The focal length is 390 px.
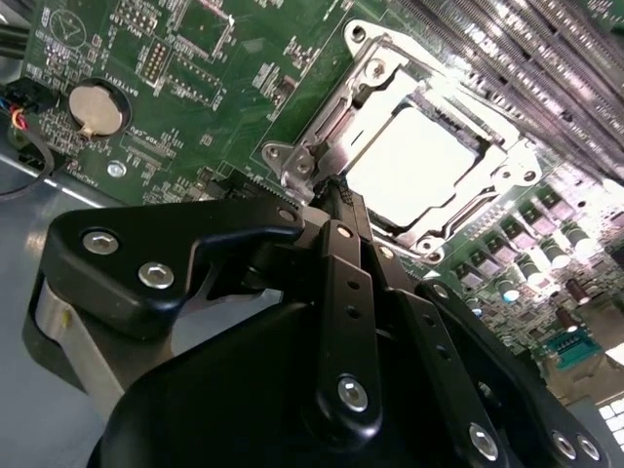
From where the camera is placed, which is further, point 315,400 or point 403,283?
point 403,283

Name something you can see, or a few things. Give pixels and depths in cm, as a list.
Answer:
- coin battery (94, 108): 14.8 cm
- metal-framed socket (322, 136): 15.2 cm
- cpu (419, 161): 15.5 cm

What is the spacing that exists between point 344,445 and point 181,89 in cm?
13.7

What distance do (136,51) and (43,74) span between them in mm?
40

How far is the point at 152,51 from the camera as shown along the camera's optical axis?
0.463 feet

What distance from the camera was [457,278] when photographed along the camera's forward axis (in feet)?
0.658

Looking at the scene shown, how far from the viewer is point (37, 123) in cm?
15.9

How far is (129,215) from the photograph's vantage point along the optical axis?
3.37 inches

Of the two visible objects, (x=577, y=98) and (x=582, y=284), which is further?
(x=582, y=284)

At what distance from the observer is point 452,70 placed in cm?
14.0

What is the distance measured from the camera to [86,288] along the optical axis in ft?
0.230

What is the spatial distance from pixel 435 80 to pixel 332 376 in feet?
0.384

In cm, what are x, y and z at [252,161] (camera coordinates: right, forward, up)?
(-2.5, 16.6, 3.0)

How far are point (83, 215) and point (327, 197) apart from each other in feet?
0.300

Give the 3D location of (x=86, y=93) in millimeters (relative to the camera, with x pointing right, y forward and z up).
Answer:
(-85, 145, 52)

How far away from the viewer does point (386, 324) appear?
0.101 m

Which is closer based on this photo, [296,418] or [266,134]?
[296,418]

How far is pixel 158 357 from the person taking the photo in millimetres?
72
